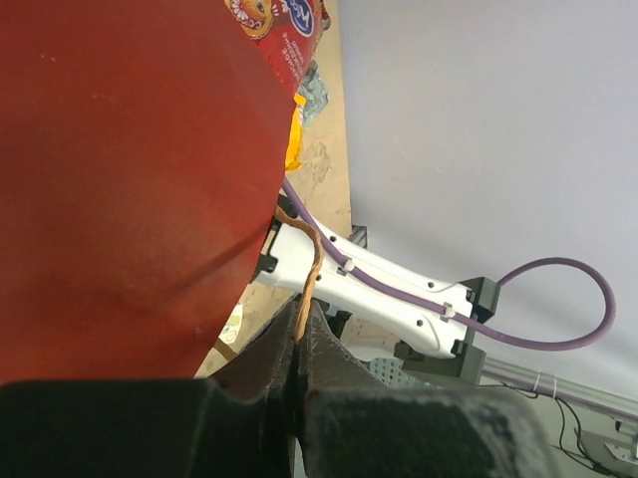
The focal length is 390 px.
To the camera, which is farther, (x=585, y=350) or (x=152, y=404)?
(x=585, y=350)

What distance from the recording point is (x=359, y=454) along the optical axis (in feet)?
0.10

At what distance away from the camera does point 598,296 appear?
27.86 inches

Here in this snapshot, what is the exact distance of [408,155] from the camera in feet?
2.54

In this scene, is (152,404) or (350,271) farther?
(350,271)

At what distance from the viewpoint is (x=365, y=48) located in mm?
709

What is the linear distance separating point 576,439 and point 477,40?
0.79 m

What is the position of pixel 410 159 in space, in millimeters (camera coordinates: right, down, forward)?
(172, -165, 775)

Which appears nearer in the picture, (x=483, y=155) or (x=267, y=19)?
(x=267, y=19)

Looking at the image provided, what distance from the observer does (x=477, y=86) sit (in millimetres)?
652

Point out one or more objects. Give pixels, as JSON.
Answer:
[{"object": "handle", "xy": [316, 263]}]

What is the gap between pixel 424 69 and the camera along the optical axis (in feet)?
2.23

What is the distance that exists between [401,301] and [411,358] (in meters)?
0.09

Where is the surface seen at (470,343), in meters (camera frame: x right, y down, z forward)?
(0.127, 0.088, 0.337)

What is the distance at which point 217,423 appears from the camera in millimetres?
42

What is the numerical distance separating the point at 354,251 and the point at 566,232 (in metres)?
0.55

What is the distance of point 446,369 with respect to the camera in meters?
0.34

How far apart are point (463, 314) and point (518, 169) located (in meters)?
0.45
